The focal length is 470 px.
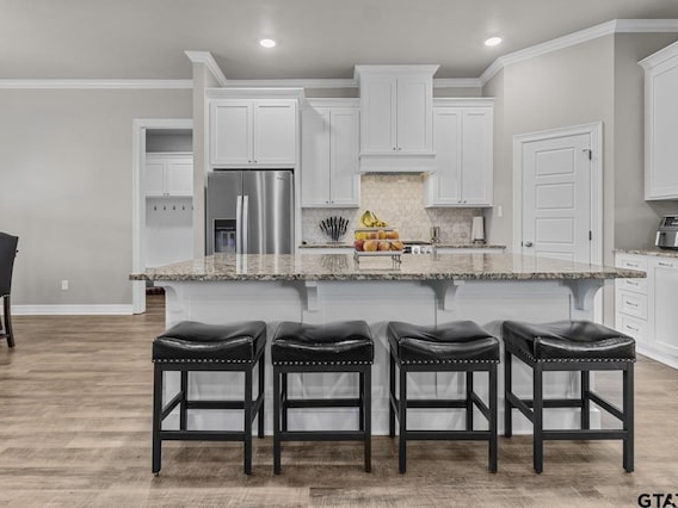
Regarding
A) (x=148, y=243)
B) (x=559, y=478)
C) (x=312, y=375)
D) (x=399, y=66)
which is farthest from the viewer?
(x=148, y=243)

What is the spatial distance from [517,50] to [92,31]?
4.12m

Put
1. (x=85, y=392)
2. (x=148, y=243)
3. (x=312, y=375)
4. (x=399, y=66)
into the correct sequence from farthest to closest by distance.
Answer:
(x=148, y=243), (x=399, y=66), (x=85, y=392), (x=312, y=375)

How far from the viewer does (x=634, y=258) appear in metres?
3.90

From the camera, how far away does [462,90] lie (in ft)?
18.5

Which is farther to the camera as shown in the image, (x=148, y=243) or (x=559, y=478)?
(x=148, y=243)

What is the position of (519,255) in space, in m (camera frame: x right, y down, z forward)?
(1.15, 0.01, 2.98)

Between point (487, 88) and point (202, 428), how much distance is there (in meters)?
4.83

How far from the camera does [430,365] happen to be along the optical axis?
1893 mm

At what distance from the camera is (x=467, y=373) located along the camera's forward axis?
2.31 meters

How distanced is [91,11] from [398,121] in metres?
3.04

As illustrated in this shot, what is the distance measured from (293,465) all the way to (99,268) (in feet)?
15.4

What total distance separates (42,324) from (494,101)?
563 centimetres

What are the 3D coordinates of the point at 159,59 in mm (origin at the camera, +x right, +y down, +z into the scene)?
(-1913, -2077, 4939)

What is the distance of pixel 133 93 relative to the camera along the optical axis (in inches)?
224

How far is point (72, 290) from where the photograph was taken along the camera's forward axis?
5.76m

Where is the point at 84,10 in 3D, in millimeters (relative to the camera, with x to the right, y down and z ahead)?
(-2129, -2038, 3865)

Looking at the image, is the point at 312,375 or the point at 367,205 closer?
the point at 312,375

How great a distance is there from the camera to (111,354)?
12.9ft

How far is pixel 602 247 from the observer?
4292mm

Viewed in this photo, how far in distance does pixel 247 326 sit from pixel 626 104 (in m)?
3.95

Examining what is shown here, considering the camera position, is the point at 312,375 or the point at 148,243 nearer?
the point at 312,375

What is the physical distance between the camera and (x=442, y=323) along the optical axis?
2333mm
